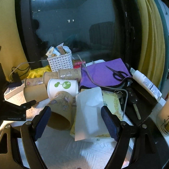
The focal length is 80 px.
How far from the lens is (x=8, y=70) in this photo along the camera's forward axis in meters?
0.27

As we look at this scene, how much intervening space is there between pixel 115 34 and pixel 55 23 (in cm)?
57.7

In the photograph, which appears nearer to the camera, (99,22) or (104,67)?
(104,67)

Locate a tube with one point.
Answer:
[145, 83]

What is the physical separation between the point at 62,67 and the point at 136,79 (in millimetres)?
282

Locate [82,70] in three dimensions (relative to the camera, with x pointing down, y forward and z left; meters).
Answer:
(-0.056, 0.317, 0.006)

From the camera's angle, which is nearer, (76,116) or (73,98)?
(76,116)

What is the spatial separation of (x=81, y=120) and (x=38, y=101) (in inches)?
7.36

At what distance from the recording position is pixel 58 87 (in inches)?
8.45

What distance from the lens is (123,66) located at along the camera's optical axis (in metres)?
0.30

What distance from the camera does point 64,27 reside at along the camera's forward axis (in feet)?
1.25

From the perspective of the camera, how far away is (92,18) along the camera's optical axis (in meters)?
0.44

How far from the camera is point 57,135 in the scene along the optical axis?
15.2 cm

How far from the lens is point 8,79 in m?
0.29

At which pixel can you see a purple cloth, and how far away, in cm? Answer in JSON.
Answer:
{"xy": [103, 74], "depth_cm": 29.7}

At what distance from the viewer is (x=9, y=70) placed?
27.8cm

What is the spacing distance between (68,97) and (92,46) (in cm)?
50.2

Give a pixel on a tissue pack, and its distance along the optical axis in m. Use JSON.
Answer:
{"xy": [89, 111], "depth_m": 0.128}

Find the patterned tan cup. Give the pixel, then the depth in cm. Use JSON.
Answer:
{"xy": [61, 106], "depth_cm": 15.0}

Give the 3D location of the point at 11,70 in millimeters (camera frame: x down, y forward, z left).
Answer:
(-78, 286, 380)

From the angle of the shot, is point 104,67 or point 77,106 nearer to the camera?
point 77,106
